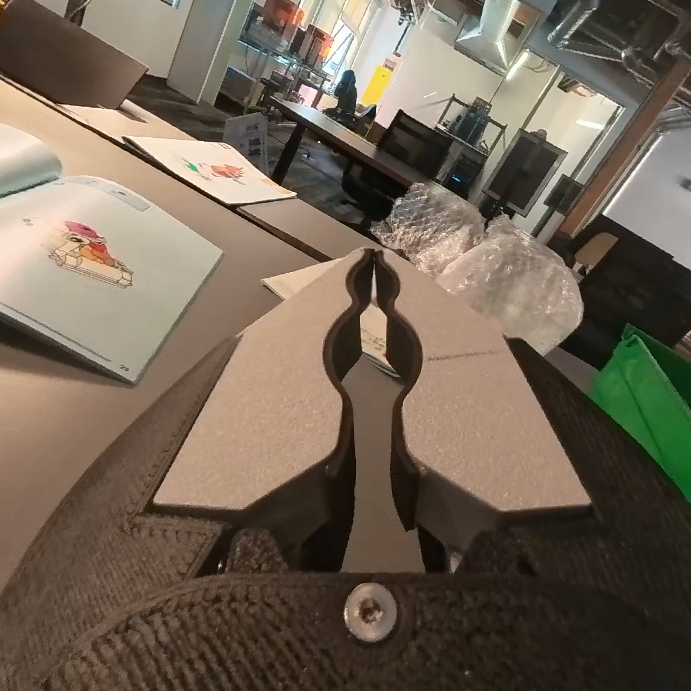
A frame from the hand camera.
The depth at the spot at pixel x=0, y=180 is 0.272 meters.
Seen from the camera, the spot at pixel x=216, y=8 lies at a depth of 4.432 meters.
The estimated depth of the spot at pixel x=598, y=254 from the camera is 2.313 meters.
The spot at pixel x=259, y=332 and the spot at pixel x=34, y=479 differ in depth, and the closer of them is the spot at pixel x=259, y=332.
Between the spot at pixel x=518, y=257 and the spot at pixel x=642, y=34, the more distant from the lens is the spot at pixel x=642, y=34.
